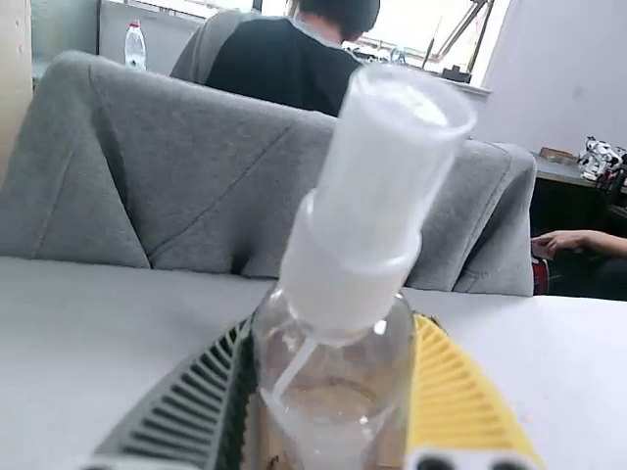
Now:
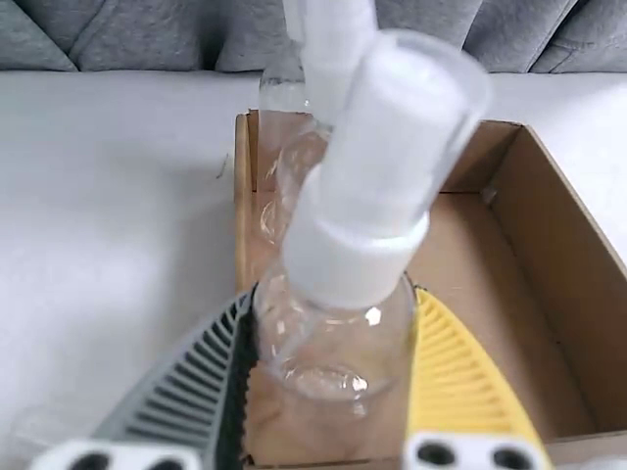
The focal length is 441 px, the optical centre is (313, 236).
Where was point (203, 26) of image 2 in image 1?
[239, 248]
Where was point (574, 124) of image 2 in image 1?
[486, 327]
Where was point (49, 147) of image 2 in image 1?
[127, 314]
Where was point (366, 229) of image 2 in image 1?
moved
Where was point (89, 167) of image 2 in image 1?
[153, 330]
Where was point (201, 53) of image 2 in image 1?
[231, 263]
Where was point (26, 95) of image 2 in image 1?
[113, 280]
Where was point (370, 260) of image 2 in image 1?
moved
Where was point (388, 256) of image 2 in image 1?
moved
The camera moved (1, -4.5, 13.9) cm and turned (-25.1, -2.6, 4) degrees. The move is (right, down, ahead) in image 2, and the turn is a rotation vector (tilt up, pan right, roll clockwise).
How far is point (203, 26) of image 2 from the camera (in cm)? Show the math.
Match in image 1: (239, 248)
Lens distortion: small
Corrected for the turn = (239, 248) rotated by (25.1, 2.6, -4) degrees = (248, 50)
Parallax in x = 248 - 203 = 45 px
Pixels from centre = 248 - 313 = -65 px
Depth = (focal length × move right - pixels from centre × move ahead) / parallax = (441 × 1 - (-65) × 13.9) / 45 = (441 - (-903.5)) / 45 = 1344.5 / 45 = 29.9 cm
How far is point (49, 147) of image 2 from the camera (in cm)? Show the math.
Match in image 1: (127, 314)
Lens distortion: small
Corrected for the turn = (127, 314) rotated by (25.1, 2.6, -4) degrees = (147, 130)
Parallax in x = 147 - 49 = 98 px
Pixels from centre = 147 - 313 = -166 px
Depth = (focal length × move right - pixels from centre × move ahead) / parallax = (441 × 1 - (-166) × 13.9) / 98 = (441 - (-2307.4)) / 98 = 2748.4 / 98 = 28.0 cm
